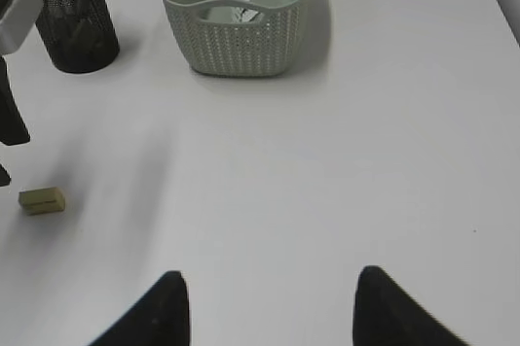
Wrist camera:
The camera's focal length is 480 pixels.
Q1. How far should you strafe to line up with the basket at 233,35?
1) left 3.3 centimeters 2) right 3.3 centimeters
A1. 1) left 3.3 centimeters

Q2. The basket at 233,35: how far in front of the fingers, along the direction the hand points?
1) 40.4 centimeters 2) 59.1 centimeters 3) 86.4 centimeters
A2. 1) 40.4 centimeters

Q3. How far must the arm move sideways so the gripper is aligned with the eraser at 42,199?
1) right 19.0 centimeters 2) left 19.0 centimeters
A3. 2) left 19.0 centimeters

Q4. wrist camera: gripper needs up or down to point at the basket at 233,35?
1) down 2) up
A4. 2) up

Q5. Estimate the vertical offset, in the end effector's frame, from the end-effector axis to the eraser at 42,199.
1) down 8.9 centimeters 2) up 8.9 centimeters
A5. 1) down 8.9 centimeters

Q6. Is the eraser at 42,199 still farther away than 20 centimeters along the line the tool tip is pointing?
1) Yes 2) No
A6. 1) Yes

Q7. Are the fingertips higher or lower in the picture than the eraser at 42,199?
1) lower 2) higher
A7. 1) lower

